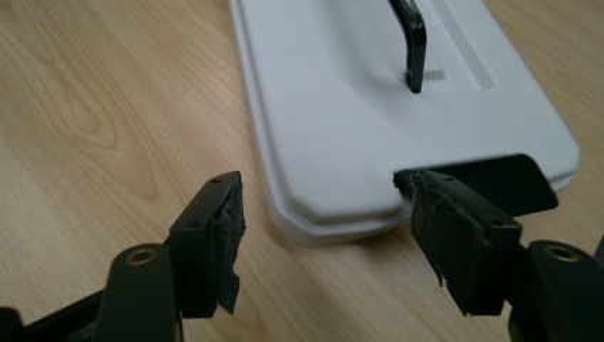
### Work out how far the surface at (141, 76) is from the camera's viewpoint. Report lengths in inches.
about 7.0 in

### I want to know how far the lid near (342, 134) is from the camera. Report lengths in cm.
about 14.9 cm

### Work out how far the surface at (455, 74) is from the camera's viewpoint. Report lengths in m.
about 0.188 m

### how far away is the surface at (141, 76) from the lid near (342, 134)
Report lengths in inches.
about 4.8 in

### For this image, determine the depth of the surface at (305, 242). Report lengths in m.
about 0.145 m

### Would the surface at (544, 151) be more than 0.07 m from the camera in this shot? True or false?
true

